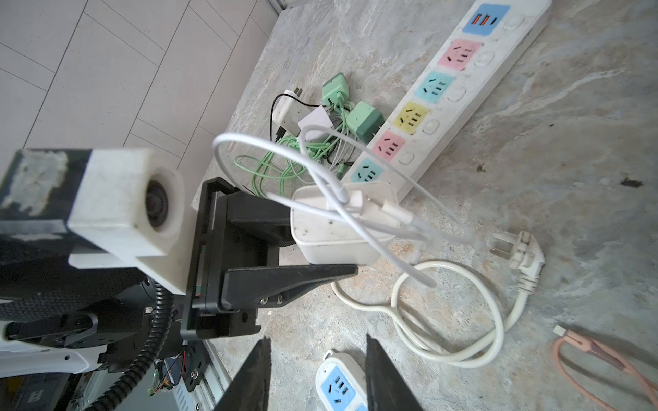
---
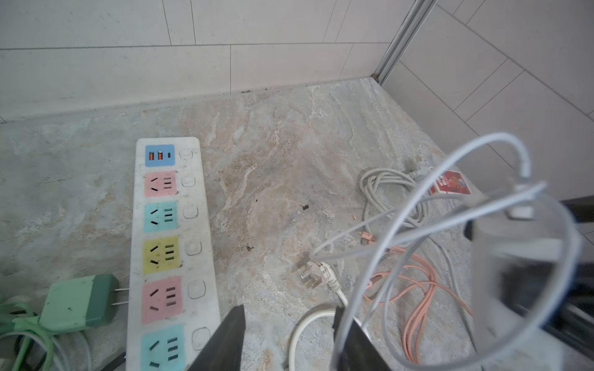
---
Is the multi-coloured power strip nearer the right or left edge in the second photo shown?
left
